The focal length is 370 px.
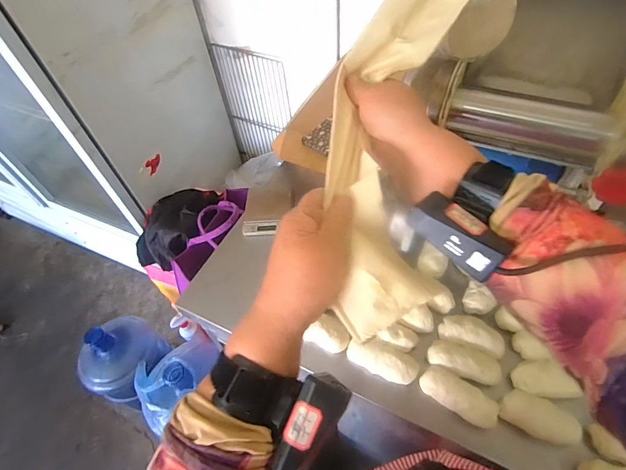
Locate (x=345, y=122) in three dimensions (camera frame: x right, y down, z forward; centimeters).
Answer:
(3.0, -10.5, 34.4)

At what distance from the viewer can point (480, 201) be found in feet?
0.913

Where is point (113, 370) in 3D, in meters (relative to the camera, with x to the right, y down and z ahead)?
(-0.594, 0.403, 1.103)

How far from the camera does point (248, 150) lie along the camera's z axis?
5.099 feet

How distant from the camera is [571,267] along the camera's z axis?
239 mm

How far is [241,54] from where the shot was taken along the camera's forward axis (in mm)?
1223

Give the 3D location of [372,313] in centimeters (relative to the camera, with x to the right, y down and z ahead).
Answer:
(4.3, 5.6, 26.4)

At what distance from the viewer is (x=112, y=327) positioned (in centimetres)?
111.3

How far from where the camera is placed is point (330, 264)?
269 millimetres

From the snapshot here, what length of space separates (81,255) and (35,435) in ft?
2.724

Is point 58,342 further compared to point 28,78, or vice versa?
point 58,342

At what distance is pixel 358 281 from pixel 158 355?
3.564 ft

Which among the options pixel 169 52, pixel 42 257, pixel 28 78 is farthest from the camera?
pixel 42 257

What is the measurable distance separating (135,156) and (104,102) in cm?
17.7

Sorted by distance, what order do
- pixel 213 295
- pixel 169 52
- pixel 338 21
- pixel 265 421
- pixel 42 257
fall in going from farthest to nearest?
pixel 42 257 > pixel 169 52 > pixel 338 21 > pixel 213 295 > pixel 265 421

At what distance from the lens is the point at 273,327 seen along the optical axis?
256mm

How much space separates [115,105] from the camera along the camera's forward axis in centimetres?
101.4

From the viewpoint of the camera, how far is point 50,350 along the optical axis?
5.094ft

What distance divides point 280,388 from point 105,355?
41.48 inches

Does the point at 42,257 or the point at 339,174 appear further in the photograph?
the point at 42,257

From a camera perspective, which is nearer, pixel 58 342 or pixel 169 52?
pixel 169 52

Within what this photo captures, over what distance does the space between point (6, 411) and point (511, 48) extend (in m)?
1.935

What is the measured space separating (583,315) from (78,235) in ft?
6.041
